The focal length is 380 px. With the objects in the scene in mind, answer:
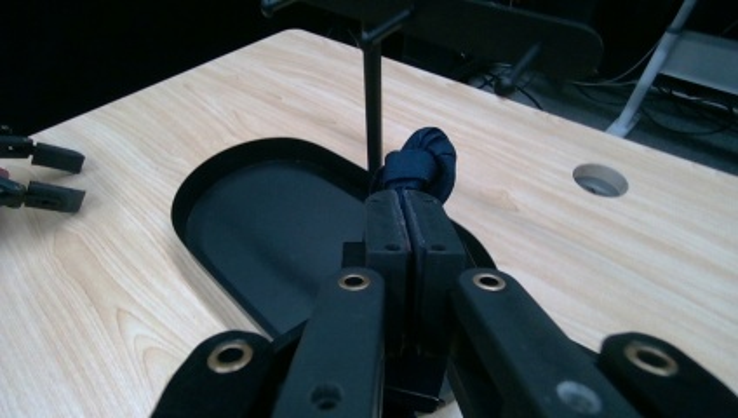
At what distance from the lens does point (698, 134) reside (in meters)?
1.489

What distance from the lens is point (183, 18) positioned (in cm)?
76.5

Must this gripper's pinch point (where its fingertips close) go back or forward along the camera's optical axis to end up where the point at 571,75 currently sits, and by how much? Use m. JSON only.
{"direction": "forward", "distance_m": 0.054}

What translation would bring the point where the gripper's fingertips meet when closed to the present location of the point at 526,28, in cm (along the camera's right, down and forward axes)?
(6.1, -8.8, 5.2)

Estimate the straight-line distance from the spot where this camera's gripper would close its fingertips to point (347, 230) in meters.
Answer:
0.218

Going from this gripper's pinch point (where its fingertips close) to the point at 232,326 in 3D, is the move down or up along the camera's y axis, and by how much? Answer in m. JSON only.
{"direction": "down", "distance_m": 0.076}

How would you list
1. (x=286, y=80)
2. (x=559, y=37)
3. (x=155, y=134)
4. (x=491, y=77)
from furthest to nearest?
(x=491, y=77)
(x=286, y=80)
(x=155, y=134)
(x=559, y=37)

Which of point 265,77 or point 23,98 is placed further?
point 23,98

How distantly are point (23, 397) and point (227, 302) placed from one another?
0.133m

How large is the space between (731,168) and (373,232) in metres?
1.816

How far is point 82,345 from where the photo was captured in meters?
0.265

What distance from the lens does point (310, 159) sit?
0.386m

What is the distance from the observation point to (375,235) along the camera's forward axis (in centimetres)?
8.7

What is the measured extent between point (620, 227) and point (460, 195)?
138 mm

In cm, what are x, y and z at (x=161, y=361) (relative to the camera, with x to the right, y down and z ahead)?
(-14.0, 10.3, 25.5)

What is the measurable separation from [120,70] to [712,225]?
917 millimetres

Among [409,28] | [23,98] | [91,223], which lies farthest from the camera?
[23,98]

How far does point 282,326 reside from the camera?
0.881 ft

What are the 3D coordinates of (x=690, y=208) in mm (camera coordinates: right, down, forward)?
(291, -2, 337)

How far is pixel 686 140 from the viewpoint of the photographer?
1467 millimetres

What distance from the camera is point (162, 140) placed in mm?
437

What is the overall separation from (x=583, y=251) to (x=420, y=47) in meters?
1.440

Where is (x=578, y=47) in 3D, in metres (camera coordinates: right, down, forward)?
(0.089, -0.068, 0.158)

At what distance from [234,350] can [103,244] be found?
0.342 metres

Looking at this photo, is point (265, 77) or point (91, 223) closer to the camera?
point (91, 223)

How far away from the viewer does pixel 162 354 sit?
0.258m

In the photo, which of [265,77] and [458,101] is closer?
[458,101]
